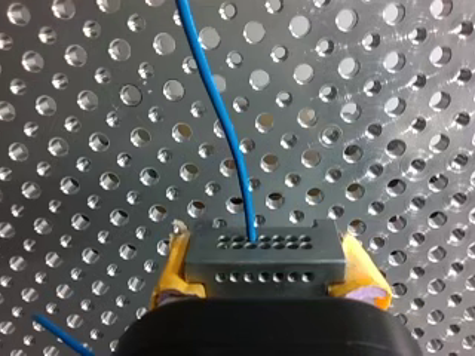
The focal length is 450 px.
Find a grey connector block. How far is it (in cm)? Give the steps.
Pixel: (287, 266)
Endpoints: (186, 261), (344, 259)
Apparent size = sqrt((344 - 186)^2 + (261 - 259)^2) = 158 px
True size: about 4.1 cm
Distance = focal length * true size / apparent size = 450 * 4.1 / 158 = 11.7 cm
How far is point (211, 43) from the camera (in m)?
0.198
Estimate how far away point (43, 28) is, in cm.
19.6
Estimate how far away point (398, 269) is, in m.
0.239
